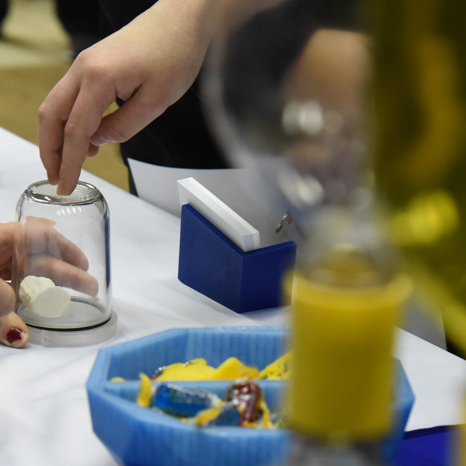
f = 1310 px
Measured in 3D, the distance from the white block in blue holder at (218, 214) to the white base plate at (74, 335) is 0.15 metres.
The camera depth at the spot at pixel (193, 149) is 1.35 metres.
Seen from the camera, the glass flask at (63, 266) lies at a depth of 0.98 metres.
Given the spot at pixel (378, 122) and the spot at pixel (182, 50), the farther one from the lens is the spot at pixel (182, 50).
The camera depth at the white base plate is 0.93 metres.
